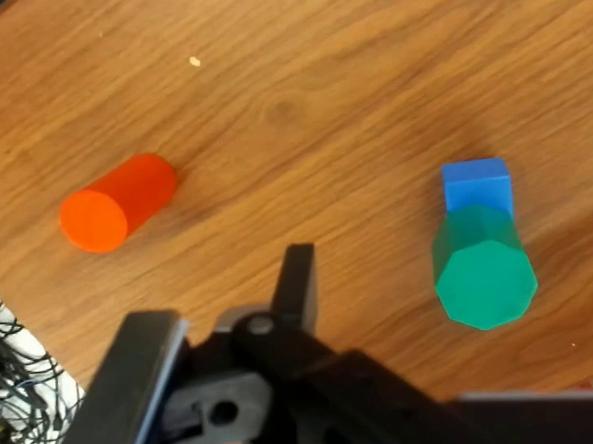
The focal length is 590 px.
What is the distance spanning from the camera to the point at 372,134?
0.30m

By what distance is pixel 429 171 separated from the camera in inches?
11.77

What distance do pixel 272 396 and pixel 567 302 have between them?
249mm

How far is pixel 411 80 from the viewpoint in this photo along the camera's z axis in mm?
284

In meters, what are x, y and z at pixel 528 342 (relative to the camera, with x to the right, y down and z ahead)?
(0.130, 0.068, 0.323)

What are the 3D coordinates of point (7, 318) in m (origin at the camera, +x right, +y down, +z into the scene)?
(-0.605, 0.203, 1.364)

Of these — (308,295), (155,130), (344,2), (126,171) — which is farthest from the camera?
(155,130)

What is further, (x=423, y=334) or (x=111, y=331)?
(x=111, y=331)

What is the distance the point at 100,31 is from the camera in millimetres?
308

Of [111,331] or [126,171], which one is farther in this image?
[111,331]

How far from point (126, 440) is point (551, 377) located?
299 millimetres

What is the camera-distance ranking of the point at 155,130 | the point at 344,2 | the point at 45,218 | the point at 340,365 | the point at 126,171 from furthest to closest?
1. the point at 45,218
2. the point at 155,130
3. the point at 126,171
4. the point at 344,2
5. the point at 340,365

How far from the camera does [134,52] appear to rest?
1.013 feet

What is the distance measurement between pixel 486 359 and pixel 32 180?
0.27 m

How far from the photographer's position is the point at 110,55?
312 mm

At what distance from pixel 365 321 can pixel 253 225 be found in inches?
3.32

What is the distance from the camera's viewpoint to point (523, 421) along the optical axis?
0.289 feet

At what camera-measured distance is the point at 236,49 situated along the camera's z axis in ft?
0.97

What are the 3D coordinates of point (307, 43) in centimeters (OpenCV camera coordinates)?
(0.6, -8.8, 28.8)

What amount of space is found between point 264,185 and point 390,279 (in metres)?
0.09

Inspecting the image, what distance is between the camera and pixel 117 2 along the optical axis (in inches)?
11.84

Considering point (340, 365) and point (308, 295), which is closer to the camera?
point (340, 365)

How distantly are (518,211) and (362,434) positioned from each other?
0.795 feet
